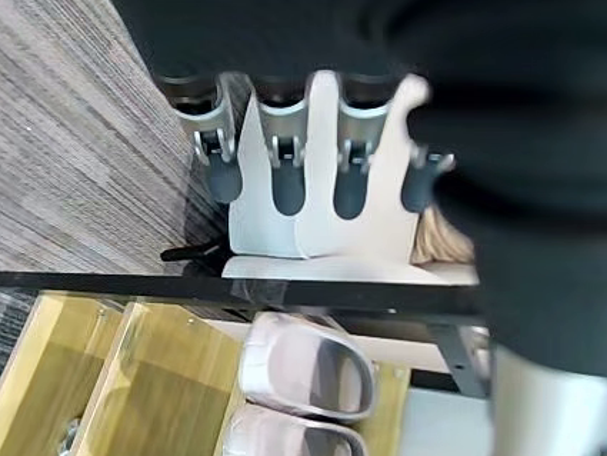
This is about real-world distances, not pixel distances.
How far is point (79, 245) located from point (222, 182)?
0.658 meters

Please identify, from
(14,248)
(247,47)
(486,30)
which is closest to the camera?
(486,30)

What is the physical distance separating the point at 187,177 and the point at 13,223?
33.5 cm

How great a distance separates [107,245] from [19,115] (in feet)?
0.722

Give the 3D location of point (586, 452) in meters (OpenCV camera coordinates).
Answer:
(0.042, 0.033, 0.059)

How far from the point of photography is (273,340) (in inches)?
14.40

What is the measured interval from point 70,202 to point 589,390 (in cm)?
80.5

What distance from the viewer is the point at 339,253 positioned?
29.24 inches

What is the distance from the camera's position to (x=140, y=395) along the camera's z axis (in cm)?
49.5

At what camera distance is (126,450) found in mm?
475

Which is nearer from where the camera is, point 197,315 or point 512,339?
point 512,339

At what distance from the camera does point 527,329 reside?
2.27 inches

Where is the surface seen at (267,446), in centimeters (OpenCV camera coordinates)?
(-3.0, 18.4, 35.9)

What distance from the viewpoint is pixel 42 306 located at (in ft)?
1.980

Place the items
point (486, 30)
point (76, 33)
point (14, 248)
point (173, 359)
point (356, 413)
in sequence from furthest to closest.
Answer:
1. point (76, 33)
2. point (14, 248)
3. point (173, 359)
4. point (356, 413)
5. point (486, 30)

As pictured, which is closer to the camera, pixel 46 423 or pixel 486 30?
pixel 486 30

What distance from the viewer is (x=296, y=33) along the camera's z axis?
72 millimetres

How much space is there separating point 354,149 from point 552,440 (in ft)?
0.365

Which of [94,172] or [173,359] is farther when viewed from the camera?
[94,172]

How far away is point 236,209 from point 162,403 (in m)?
0.433

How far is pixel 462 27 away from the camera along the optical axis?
0.053 meters

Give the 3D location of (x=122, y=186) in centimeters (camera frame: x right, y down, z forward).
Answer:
(-31.0, -6.7, 83.0)

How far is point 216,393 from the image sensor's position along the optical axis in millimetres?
584
